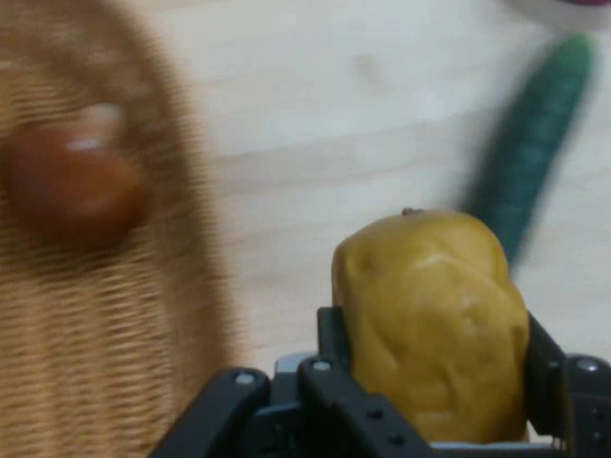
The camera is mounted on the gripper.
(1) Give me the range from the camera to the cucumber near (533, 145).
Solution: 34.9 centimeters
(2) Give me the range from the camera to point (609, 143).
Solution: 38.6 centimeters
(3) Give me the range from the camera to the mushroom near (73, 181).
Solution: 32.2 centimeters
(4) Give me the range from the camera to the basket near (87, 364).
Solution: 34.6 centimeters
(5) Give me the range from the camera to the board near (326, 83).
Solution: 38.8 centimeters
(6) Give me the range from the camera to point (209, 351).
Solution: 32.4 centimeters
